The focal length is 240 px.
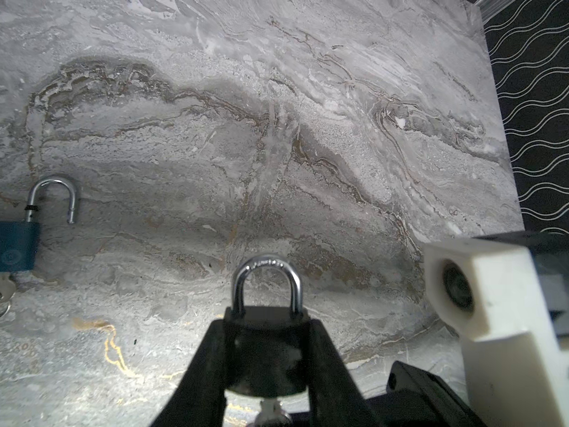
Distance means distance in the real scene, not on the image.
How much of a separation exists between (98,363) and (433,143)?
1.658 feet

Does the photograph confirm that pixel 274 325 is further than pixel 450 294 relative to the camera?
No

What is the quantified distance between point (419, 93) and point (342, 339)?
0.385 metres

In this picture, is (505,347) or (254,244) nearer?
(505,347)

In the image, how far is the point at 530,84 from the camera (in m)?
0.516

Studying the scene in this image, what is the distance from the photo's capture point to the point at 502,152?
1.615 ft

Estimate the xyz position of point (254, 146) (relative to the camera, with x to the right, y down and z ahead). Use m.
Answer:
(-0.036, -0.073, 0.271)

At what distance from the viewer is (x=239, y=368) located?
0.084m

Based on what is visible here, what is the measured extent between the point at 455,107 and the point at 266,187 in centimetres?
40.7

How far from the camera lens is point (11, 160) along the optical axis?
178 millimetres

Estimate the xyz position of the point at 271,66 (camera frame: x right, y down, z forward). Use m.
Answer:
(-0.018, -0.175, 0.294)

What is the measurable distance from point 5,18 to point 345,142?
36.7 cm

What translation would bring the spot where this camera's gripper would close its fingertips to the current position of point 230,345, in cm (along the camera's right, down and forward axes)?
(-1.2, -0.3, -1.2)

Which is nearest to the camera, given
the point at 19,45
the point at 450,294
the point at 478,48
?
the point at 450,294

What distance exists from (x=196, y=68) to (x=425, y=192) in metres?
0.361

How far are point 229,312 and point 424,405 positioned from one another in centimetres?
9.9

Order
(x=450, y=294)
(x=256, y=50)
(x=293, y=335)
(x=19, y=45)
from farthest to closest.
(x=256, y=50) > (x=19, y=45) > (x=450, y=294) > (x=293, y=335)

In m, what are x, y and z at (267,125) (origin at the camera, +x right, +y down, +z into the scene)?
(-0.022, -0.100, 0.282)

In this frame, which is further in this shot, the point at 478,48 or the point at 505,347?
the point at 478,48

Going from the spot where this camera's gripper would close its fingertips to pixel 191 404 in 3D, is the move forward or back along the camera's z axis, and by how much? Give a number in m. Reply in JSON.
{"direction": "back", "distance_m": 0.038}

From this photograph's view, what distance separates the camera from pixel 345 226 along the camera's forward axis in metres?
0.312

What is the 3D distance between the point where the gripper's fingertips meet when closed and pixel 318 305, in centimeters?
19.8

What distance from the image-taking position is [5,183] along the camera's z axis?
175 mm

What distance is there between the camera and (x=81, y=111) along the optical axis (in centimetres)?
20.2

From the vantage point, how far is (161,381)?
0.208m

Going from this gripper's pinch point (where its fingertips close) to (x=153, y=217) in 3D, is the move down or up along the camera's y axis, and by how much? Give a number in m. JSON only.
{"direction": "up", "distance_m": 0.042}

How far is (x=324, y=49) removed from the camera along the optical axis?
0.335 m
